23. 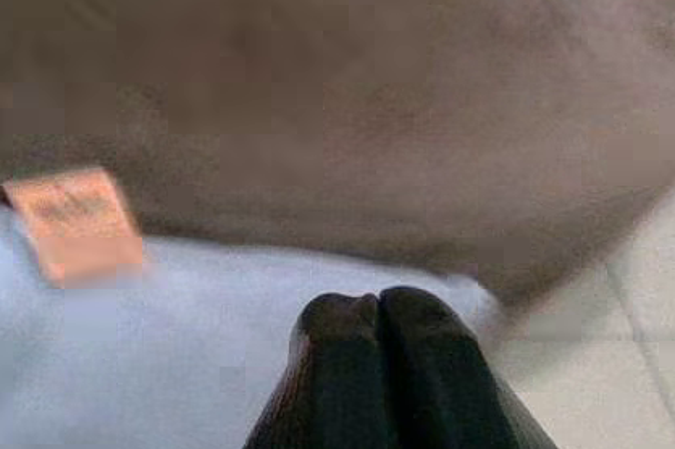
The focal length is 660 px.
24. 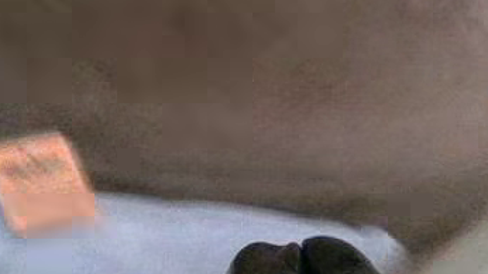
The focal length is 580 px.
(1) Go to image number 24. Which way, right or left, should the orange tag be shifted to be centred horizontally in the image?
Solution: Right
